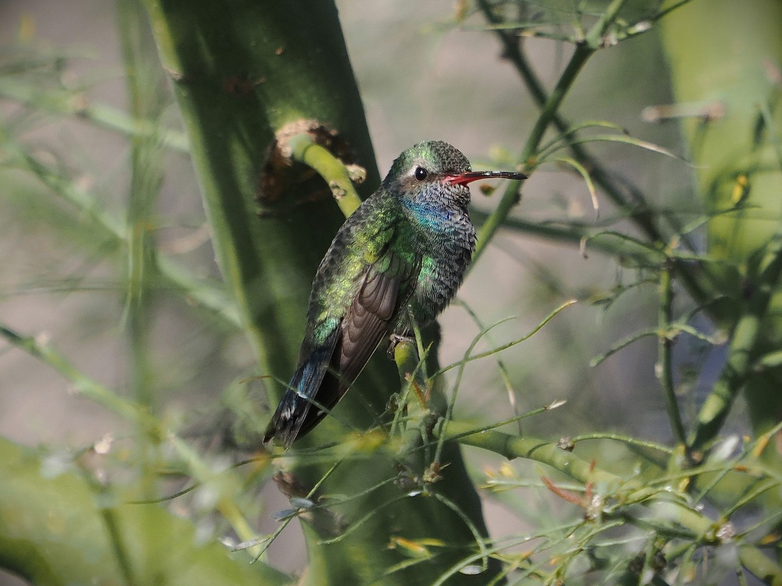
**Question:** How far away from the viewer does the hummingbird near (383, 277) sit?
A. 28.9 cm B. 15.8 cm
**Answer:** A

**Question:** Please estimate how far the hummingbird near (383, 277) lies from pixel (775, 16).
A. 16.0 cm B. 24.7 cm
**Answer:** A

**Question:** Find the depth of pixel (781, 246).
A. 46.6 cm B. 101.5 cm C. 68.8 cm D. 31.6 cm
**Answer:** D

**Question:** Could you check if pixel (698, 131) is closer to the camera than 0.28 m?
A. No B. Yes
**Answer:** A

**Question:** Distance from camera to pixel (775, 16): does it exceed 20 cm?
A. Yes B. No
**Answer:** A

